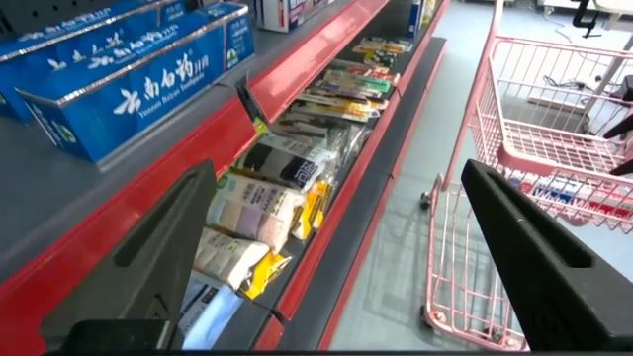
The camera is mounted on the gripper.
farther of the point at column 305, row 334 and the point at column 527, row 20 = point at column 527, row 20
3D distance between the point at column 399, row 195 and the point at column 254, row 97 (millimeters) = 1230
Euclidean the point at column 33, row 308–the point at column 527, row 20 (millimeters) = 3888
